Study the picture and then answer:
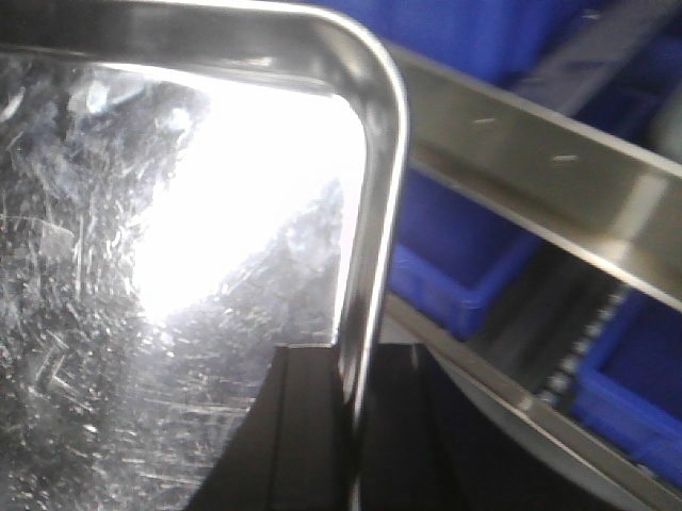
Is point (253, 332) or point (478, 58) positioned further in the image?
point (478, 58)

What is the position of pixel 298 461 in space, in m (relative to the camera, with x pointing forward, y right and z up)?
(0.079, -0.006, -0.033)

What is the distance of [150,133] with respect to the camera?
6.63 inches

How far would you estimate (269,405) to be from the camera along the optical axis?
0.302 feet

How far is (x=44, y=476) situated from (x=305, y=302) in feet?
0.309

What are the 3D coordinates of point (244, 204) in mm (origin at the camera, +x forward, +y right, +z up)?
(161, -29, 10)

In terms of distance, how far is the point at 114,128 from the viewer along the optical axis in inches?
6.74

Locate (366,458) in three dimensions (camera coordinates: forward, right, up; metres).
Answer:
(0.078, 0.004, -0.033)

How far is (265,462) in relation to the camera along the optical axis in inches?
3.03

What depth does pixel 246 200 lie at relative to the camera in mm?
162

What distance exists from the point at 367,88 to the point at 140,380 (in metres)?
0.107

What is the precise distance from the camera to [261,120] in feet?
0.537

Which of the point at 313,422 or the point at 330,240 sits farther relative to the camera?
the point at 330,240

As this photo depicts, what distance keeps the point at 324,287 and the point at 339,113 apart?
52mm

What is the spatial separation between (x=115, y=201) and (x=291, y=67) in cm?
7.0

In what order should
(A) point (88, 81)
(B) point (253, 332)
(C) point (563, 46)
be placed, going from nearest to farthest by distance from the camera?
1. (B) point (253, 332)
2. (A) point (88, 81)
3. (C) point (563, 46)

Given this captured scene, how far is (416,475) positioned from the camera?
0.247 feet

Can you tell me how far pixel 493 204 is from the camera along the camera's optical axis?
0.409 meters

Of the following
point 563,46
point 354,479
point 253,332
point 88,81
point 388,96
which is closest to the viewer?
point 354,479

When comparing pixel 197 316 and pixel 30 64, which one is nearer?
pixel 197 316

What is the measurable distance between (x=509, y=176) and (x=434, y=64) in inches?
4.04

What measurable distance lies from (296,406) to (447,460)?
29 mm

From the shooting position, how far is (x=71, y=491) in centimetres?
15.5
